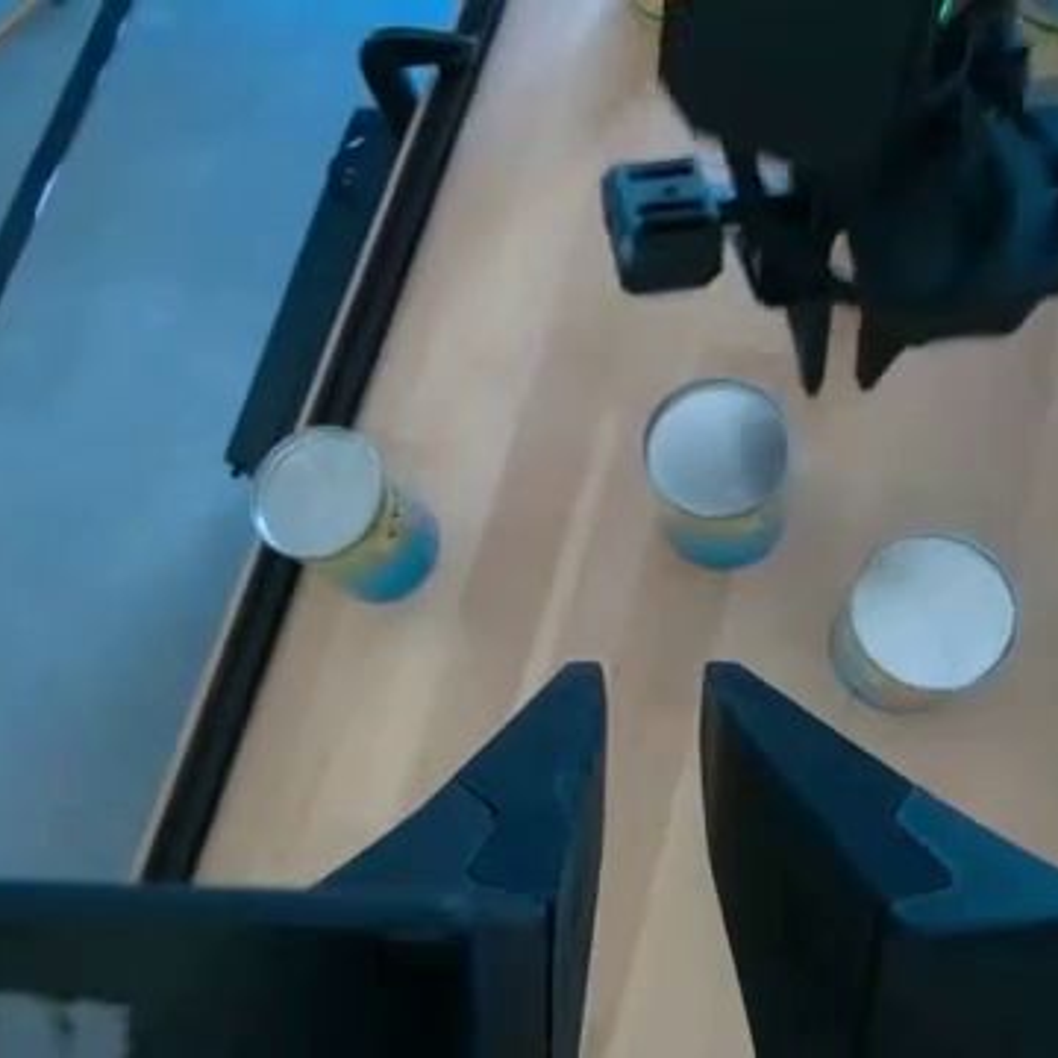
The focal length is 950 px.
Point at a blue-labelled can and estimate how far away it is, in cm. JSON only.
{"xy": [339, 518], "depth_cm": 45.6}
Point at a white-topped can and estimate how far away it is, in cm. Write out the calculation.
Pixel: (927, 615)
Edge pixels: (924, 539), (924, 706)
Apparent span = 706 - 539 = 167 px
True span: about 7.1 cm
Depth = focal length * true span / apparent span = 950 * 7.1 / 167 = 40.4 cm
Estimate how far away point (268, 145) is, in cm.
171.1
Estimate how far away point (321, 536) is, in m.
0.45
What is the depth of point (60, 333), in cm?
167.1
